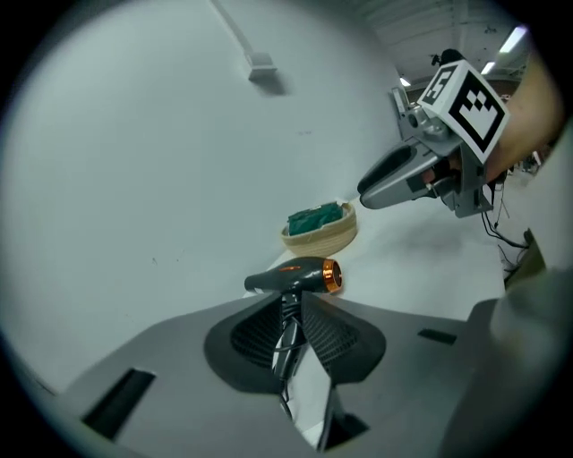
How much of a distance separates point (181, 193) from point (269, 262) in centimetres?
32.2

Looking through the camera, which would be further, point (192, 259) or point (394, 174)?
point (192, 259)

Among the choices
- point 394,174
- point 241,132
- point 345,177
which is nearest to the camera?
point 394,174

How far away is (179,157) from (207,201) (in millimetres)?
131

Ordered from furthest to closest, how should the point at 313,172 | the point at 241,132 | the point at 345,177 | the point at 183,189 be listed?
the point at 345,177 > the point at 313,172 > the point at 241,132 > the point at 183,189

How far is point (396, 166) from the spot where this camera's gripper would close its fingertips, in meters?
0.21

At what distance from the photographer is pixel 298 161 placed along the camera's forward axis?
41.5cm

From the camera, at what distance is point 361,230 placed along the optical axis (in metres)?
0.36

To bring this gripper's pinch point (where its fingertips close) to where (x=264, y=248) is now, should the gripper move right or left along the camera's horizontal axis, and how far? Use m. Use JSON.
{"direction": "left", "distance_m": 0.080}

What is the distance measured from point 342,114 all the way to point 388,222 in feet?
1.62

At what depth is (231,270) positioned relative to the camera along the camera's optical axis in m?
0.37

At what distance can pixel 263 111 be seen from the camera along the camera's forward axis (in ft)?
1.06

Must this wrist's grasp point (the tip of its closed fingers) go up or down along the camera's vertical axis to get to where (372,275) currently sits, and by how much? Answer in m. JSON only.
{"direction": "down", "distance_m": 0.042}

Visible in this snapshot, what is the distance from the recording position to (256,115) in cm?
31.8

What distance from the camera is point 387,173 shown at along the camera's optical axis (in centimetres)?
17.1

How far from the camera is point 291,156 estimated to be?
1.311 feet

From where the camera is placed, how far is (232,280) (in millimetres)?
377

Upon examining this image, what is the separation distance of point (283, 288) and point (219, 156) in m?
0.34

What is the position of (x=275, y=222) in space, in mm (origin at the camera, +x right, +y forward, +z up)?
(-39, 417, 16)

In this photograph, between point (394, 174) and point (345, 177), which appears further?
point (345, 177)

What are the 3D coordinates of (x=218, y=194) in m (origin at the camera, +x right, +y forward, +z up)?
(-0.180, 0.320, 0.085)

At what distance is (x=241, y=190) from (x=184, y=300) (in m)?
0.36

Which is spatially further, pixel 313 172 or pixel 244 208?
pixel 313 172

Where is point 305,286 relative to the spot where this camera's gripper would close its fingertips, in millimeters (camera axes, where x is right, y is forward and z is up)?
(23, 107, -48)

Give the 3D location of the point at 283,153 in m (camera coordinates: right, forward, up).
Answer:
(-0.013, 0.384, 0.228)

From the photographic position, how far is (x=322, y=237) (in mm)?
318

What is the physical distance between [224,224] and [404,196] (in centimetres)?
37.0
